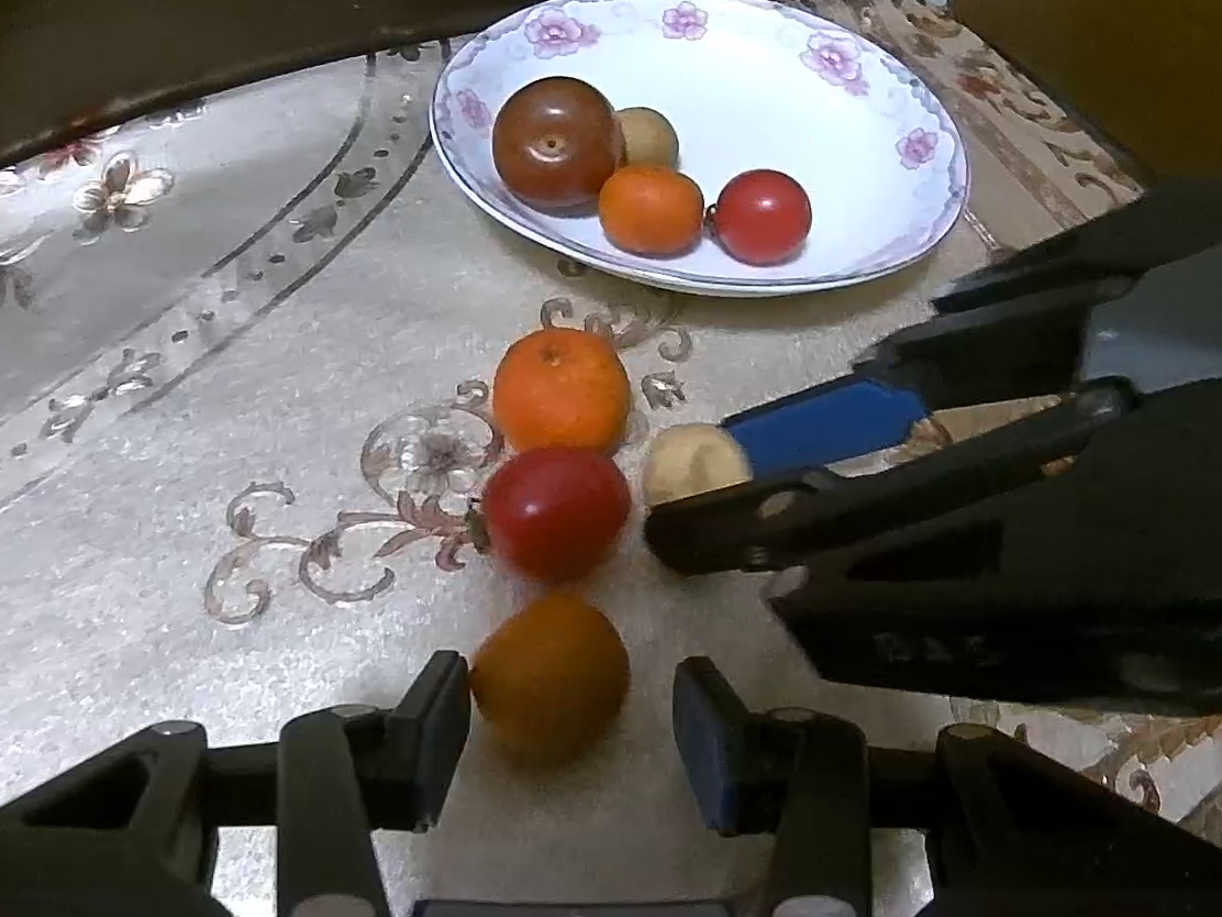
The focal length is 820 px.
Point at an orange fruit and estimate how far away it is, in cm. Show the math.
Location: (562, 387)
Opposite edges: (492, 388), (629, 391)
Apparent span = √((629 − 492)² + (391 − 388)²) = 137 px
Real span ≈ 3.3 cm
Distance = focal length × real span ÷ apparent span = 820 × 3.3 ÷ 137 = 19.8 cm
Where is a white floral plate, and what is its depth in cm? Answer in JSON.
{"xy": [757, 84], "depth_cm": 29.6}
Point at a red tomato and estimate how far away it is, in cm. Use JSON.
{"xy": [763, 208], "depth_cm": 22.7}
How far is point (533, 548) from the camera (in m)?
0.177
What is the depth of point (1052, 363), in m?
0.143
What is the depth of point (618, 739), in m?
0.175
